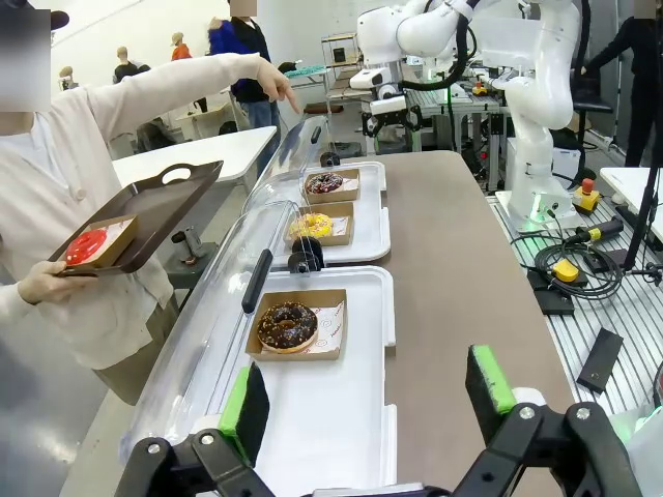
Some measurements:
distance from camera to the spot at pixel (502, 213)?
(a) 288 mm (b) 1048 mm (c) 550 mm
b
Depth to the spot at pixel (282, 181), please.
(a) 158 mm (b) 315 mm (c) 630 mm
c
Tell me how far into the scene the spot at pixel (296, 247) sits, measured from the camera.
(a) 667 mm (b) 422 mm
a
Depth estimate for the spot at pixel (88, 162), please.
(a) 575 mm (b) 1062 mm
a
